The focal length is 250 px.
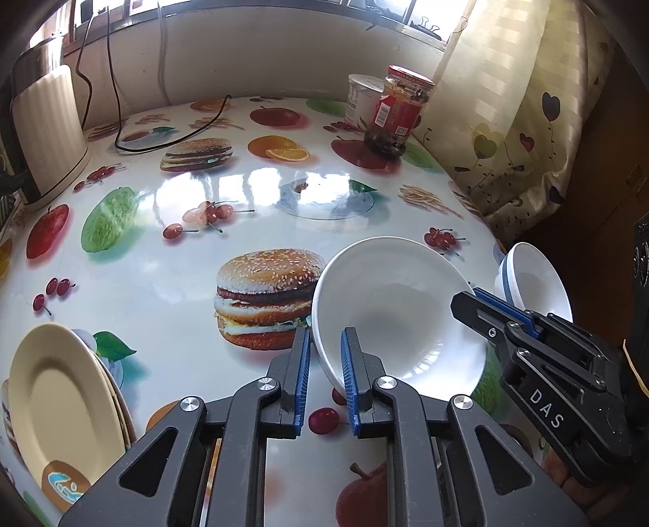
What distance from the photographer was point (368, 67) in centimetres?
38.8

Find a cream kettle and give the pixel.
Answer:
(45, 126)

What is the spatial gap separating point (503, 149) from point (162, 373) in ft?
2.103

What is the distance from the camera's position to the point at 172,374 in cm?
13.5

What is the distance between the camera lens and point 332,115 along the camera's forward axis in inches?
15.37

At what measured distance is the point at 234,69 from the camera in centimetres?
33.3

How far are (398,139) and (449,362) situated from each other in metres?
0.298

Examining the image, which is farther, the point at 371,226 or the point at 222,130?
the point at 222,130

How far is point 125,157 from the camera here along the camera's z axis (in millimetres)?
235

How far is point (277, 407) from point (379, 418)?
0.107 ft

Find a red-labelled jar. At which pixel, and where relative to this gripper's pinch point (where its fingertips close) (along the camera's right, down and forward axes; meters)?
(400, 114), offset (0.102, -0.243, 0.139)

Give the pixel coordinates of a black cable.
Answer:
(120, 121)

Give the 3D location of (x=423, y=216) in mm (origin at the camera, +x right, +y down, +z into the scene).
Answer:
(119, -66, 274)

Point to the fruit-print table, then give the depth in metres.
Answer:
(162, 284), 0.167 metres

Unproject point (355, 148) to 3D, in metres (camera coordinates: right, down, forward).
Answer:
(0.048, -0.180, 0.329)

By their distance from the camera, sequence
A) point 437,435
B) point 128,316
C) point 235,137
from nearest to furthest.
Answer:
1. point 437,435
2. point 128,316
3. point 235,137

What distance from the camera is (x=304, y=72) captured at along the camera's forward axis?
1.239ft

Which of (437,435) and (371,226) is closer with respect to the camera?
(437,435)

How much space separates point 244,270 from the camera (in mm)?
189

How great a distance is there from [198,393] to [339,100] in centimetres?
56.4

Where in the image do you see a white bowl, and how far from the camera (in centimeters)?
(398, 308), 15.5 centimeters

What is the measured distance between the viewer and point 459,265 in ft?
0.799

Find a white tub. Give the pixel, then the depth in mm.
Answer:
(361, 99), 320 mm
